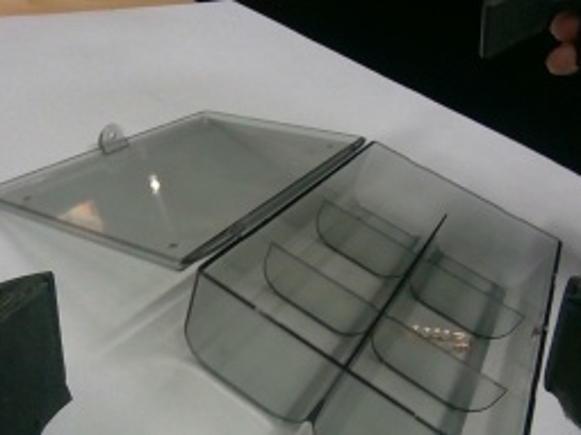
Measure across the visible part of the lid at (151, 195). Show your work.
Actual size ~ 15.0 cm
Opposite edges: (26, 214), (330, 169)
Size in the image = sqrt((330 - 26)**2 + (214 - 169)**2) = 307 px
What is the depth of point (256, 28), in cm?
56.6
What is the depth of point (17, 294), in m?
0.074
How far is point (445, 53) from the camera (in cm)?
68.5
